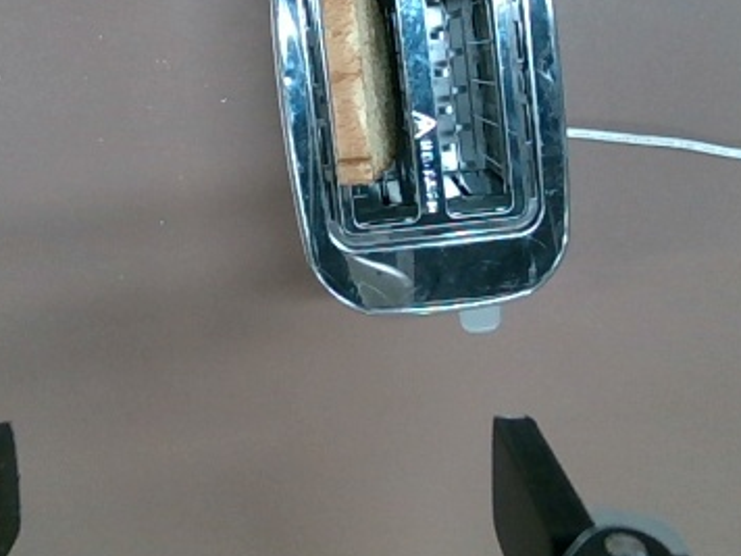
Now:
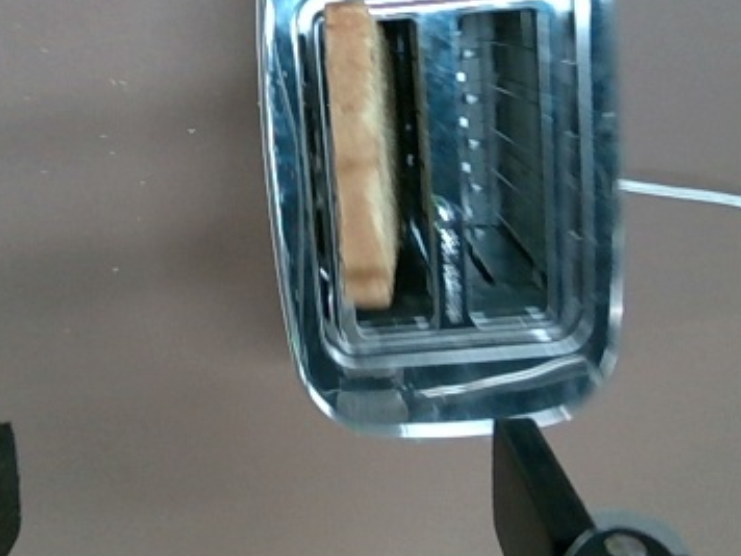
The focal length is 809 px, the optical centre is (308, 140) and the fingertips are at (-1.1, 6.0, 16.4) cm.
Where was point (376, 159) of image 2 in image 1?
[361, 73]
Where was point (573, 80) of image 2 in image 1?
[519, 16]
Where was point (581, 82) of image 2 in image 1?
[526, 17]
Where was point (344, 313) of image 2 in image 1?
[344, 209]
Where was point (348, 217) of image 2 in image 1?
[340, 117]
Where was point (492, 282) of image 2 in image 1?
[469, 195]
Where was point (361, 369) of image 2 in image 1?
[359, 253]
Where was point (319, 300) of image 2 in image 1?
[325, 202]
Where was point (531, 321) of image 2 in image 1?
[498, 215]
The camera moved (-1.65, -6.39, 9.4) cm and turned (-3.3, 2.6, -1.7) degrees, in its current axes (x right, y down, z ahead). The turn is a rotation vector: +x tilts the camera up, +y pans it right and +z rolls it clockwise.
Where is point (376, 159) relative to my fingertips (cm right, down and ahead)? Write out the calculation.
In image 1: (361, 73)
Lens distortion: small
Corrected for the turn = (361, 73) rotated by (3.3, -2.6, 1.7) degrees = (327, 27)
Parallax in y = 27 - 159 = -132 px
Pixels from centre = 27 - 140 = -113 px
Depth = (focal length × move down - pixels from centre × move ahead) / parallax = (809 × (-6.39) - (-113) × 9.4) / (-132) = (-5169.51 - (-1062.2)) / (-132) = -4107.31 / (-132) = 31.1 cm
Right of the camera = (x - centre x) × depth / focal length = (376 - 308) × 31.1 / 809 = 2.6 cm
Down from the camera = (y - centre y) × depth / focal length = (159 - 140) × 31.1 / 809 = 0.7 cm
From the fingertips = (right, down, depth) - fingertips = (2.6, 0.7, 31.1) - (-1.1, 6.0, 16.4) = (3.7, -5.3, 14.7) cm
Between the fingers? no
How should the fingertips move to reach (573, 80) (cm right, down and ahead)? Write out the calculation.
In image 1: (519, 16)
Lens distortion: small
Corrected for the turn = (519, 16) rotated by (3.3, -2.6, 1.7) degrees = (486, -25)
Parallax in y = -25 - 80 = -105 px
Pixels from centre = -25 - 140 = -165 px
Depth = (focal length × move down - pixels from centre × move ahead) / parallax = (809 × (-6.39) - (-165) × 9.4) / (-105) = (-5169.51 - (-1551)) / (-105) = -3618.51 / (-105) = 34.5 cm
Right of the camera = (x - centre x) × depth / focal length = (573 - 308) × 34.5 / 809 = 11.3 cm
Down from the camera = (y - centre y) × depth / focal length = (80 - 140) × 34.5 / 809 = -2.6 cm
From the fingertips = (right, down, depth) - fingertips = (11.3, -2.6, 34.5) - (-1.1, 6.0, 16.4) = (12.4, -8.6, 18.1) cm
Between the fingers? no
